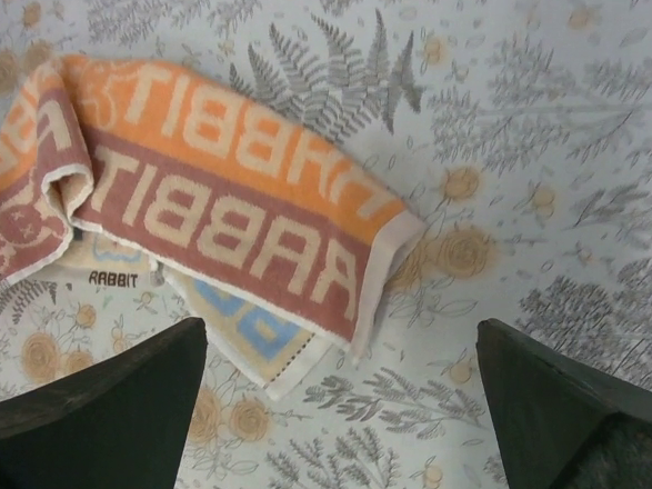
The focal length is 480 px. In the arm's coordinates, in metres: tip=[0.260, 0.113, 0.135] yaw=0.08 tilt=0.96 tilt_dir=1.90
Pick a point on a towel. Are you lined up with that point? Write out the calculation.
Towel: pixel (137, 157)
Going straight down, the gripper lands at: (423, 306)
Gap right in the picture ≈ -0.183 m
Gap up in the picture ≈ 0.097 m
Picture right, in the arm's axes = (cos(yaw), sin(yaw)) = (cos(0.08), sin(0.08)) = (0.997, 0.080)
Picture up, in the arm's axes = (-sin(yaw), cos(yaw)) = (-0.080, 0.997)
Move = gap right · picture right + gap up · picture up = -0.183 · (0.997, 0.080) + 0.097 · (-0.080, 0.997) = (-0.190, 0.082) m
New position = tip + move = (0.260, 0.113) + (-0.190, 0.082) = (0.070, 0.195) m
Length of the move = √((-0.190)² + 0.082²) = 0.207 m
Lined up (within 0.02 m)? 0.207 ≥ 0.02, so no
